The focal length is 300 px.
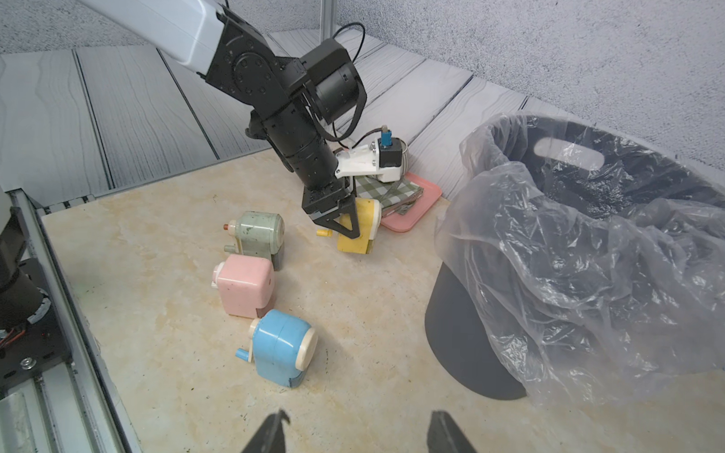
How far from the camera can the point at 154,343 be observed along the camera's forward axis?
0.389 meters

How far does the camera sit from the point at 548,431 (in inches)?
14.83

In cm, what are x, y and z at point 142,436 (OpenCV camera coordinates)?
(-24.1, 21.4, 31.8)

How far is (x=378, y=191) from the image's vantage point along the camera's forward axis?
667 millimetres

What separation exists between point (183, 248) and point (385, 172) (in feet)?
1.175

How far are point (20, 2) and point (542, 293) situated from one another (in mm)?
799

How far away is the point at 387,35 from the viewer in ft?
2.428

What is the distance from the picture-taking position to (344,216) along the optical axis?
439mm

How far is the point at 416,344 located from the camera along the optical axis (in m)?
0.439

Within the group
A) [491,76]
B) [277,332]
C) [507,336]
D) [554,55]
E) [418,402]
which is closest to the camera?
[507,336]

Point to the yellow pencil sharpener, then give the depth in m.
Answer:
(362, 225), 0.459 m

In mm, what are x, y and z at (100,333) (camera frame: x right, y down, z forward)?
(-344, 131, 389)

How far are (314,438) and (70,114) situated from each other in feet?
2.205

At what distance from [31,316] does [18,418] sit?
11.6 cm

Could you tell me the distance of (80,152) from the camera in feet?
1.939

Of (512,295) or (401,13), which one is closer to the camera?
(512,295)

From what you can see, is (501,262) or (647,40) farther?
(647,40)

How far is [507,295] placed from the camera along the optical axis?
0.248m
